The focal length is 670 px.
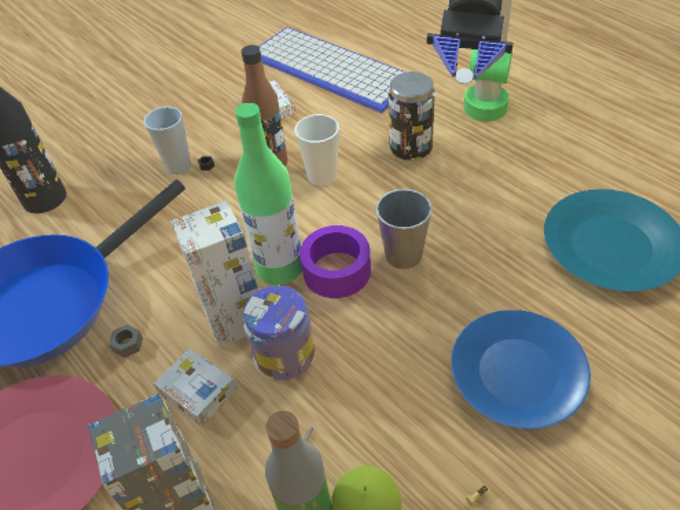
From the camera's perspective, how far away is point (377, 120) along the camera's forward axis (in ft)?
4.218

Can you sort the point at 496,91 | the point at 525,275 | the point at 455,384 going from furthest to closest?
the point at 496,91
the point at 525,275
the point at 455,384

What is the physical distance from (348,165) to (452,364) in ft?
1.498

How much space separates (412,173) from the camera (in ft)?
3.868

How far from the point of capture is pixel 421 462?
832mm

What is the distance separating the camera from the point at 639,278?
98.1 cm

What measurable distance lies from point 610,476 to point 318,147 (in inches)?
25.32

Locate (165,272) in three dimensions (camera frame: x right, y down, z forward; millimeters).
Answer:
(-275, 28, 1066)

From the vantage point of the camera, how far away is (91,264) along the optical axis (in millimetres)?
1062

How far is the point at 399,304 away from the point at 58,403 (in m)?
0.488

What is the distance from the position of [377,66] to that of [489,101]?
10.39 inches

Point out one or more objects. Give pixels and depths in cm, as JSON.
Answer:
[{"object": "box", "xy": [217, 267], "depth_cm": 85.1}, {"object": "bottle", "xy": [265, 202], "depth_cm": 90.3}, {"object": "jar", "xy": [279, 331], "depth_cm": 84.3}, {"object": "cup", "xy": [169, 138], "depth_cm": 114.9}]

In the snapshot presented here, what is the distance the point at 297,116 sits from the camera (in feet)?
4.299

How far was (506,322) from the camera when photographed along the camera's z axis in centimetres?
94.3

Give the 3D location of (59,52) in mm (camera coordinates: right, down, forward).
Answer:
(-630, -455, 1520)

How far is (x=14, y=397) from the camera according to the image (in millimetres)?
922

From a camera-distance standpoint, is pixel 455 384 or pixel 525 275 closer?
pixel 455 384
